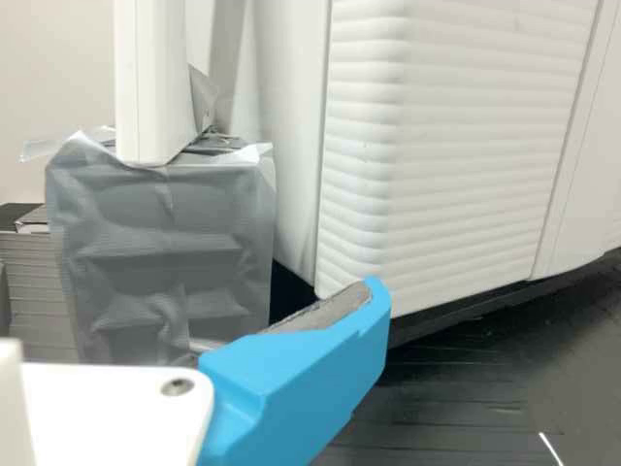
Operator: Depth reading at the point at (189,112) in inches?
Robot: ~9.3 in
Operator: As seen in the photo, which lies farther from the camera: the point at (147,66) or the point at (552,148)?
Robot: the point at (552,148)
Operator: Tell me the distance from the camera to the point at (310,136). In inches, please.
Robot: ~8.2 in
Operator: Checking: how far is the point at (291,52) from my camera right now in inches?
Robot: ~8.4 in
